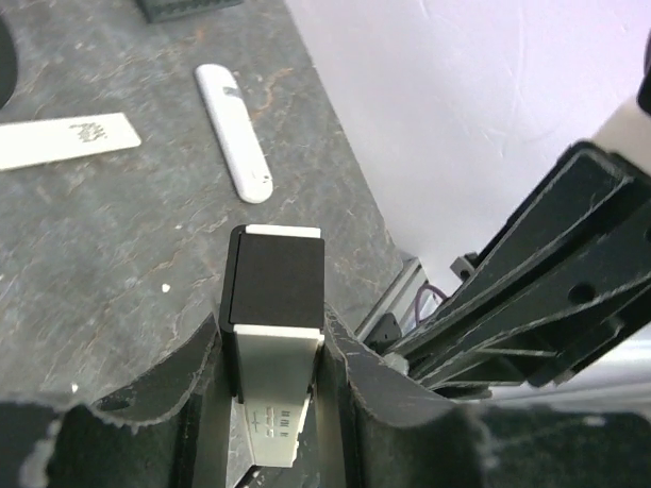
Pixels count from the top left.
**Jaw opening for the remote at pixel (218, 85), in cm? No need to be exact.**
4 centimeters.

